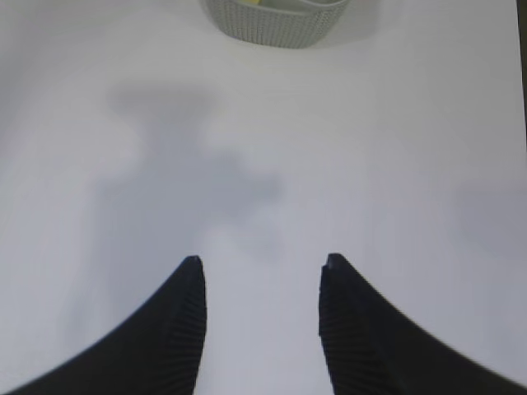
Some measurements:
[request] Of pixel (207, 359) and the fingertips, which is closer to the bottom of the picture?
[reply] pixel (207, 359)
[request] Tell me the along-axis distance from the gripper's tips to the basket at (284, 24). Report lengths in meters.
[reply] 0.315 m
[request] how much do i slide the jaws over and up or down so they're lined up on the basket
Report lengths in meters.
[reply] right: 0.028 m / up: 0.050 m
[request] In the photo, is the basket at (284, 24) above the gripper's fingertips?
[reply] yes
